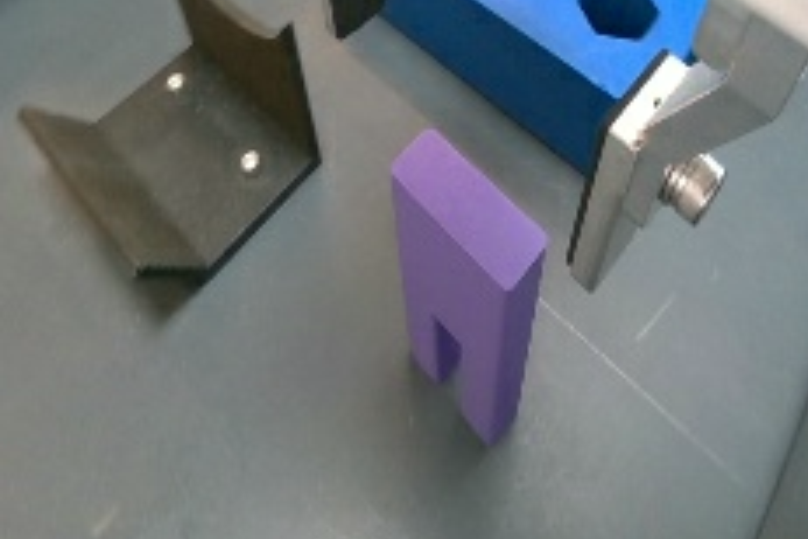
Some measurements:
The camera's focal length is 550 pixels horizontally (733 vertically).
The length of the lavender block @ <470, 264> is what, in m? 0.100 metres
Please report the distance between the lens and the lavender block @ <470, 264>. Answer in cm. 16.7 centimetres
